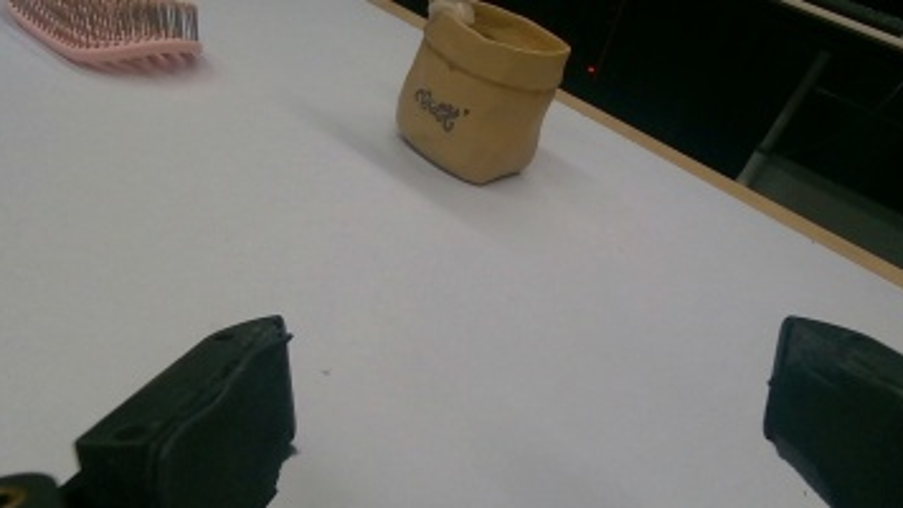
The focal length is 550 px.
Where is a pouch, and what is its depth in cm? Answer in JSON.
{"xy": [480, 97], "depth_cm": 28.2}
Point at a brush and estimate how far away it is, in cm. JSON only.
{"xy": [105, 31], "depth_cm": 31.0}
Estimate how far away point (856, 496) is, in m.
0.074
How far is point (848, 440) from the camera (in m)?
0.075
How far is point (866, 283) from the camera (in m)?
0.358
